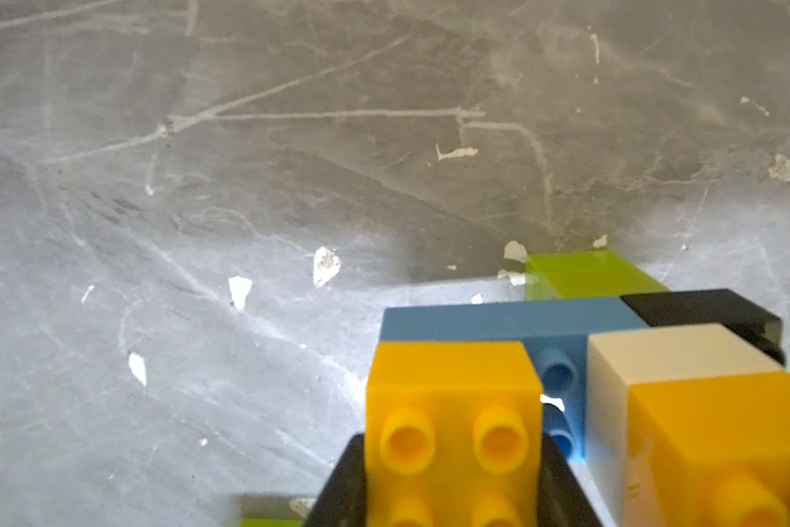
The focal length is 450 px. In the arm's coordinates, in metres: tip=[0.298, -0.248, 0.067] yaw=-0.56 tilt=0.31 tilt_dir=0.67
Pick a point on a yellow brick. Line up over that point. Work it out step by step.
Yellow brick: pixel (455, 397)
Spot straight below the gripper: (443, 460)
Offset right in the image ≈ 0.001 m
Offset up in the image ≈ 0.022 m
Image right, in the arm's axes = (cos(yaw), sin(yaw)) = (cos(-0.56), sin(-0.56)) = (0.847, -0.531)
Image up, in the arm's axes = (-sin(yaw), cos(yaw)) = (0.531, 0.847)
Move = offset right × image right + offset up × image up = 0.001 × (0.847, -0.531) + 0.022 × (0.531, 0.847) = (0.013, 0.018) m
New position = tip + move = (0.298, -0.248) + (0.013, 0.018) = (0.311, -0.230) m
Length of the move = √(0.013² + 0.018²) = 0.022 m
Lined up before moving (within 0.02 m)? 0.022 ≥ 0.02, so no
